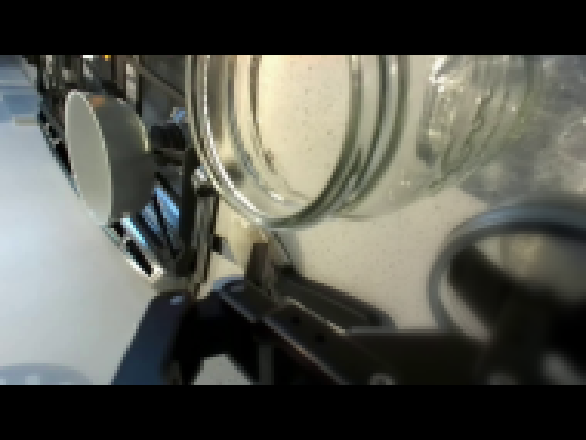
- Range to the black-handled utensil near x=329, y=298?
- around 32.1 cm
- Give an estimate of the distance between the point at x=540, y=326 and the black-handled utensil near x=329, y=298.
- around 23.8 cm
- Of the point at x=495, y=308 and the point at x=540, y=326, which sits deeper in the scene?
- the point at x=495, y=308
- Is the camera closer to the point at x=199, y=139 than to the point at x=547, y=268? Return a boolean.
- true
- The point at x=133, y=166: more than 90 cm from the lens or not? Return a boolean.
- false
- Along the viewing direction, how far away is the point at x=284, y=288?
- around 37.0 cm
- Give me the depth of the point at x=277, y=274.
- around 37.6 cm
